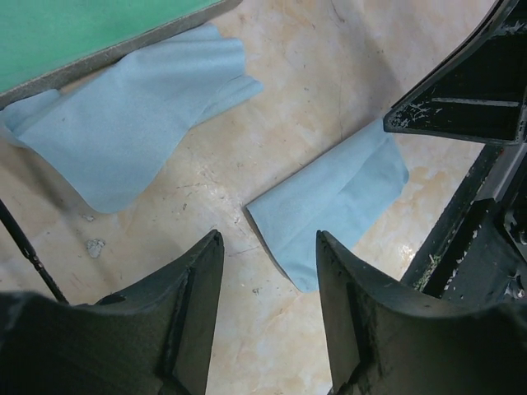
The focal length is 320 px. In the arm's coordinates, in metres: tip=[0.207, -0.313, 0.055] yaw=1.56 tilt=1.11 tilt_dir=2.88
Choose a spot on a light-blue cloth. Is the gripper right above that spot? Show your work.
Light-blue cloth: pixel (341, 192)
Going straight down, the gripper lands at: (237, 243)
Offset right in the image: about 0.077 m
Offset up in the image: about 0.036 m
Image right, in the arm's axes = (cos(yaw), sin(yaw)) = (cos(1.56), sin(1.56)) = (0.011, 1.000)
Image up, in the arm's axes = (-sin(yaw), cos(yaw)) = (-1.000, 0.011)
Move = offset right * image right + offset up * image up = 0.077 * (0.011, 1.000) + 0.036 * (-1.000, 0.011) = (-0.035, 0.077) m
New position = tip + move = (0.207, -0.313) + (-0.035, 0.077) = (0.172, -0.236) m
Distance to move = sqrt((-0.035)^2 + 0.077^2) = 0.085 m
Lined up (within 0.02 m)? 0.085 >= 0.02, so no
